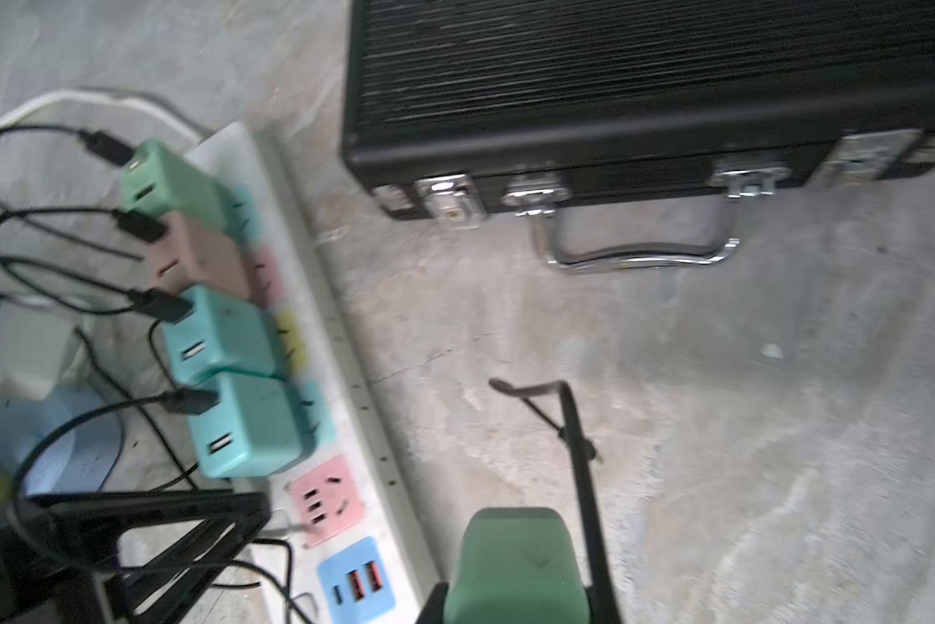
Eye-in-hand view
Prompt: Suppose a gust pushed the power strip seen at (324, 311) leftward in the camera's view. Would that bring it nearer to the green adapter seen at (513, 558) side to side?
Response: No

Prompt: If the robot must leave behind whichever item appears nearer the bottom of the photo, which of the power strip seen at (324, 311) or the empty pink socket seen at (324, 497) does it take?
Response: The power strip

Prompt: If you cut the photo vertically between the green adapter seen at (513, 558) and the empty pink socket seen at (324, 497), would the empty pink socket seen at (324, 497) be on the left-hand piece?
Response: Yes

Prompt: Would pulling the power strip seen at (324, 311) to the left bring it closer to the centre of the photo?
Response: No

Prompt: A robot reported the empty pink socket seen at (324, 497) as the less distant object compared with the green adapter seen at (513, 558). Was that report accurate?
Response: No

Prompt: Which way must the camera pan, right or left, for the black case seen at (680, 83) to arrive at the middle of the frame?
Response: Right

